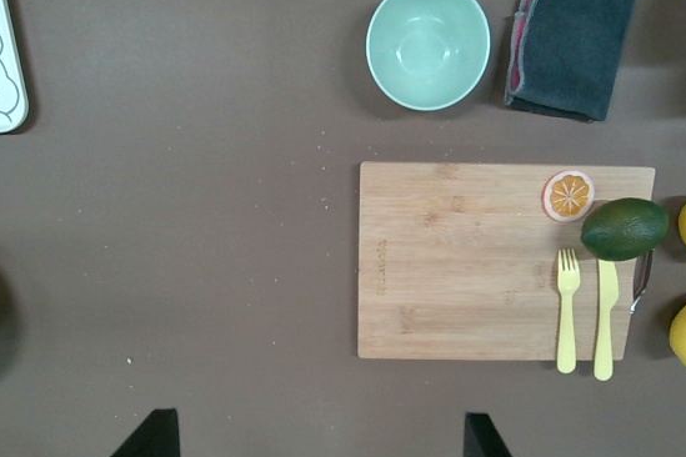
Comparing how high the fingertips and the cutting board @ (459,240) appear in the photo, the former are lower.
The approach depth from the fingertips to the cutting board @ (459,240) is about 15in.
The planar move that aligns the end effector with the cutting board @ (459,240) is 5in right and 1in up.
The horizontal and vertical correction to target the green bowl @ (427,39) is 3in right and 9in up.
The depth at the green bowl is 20in.
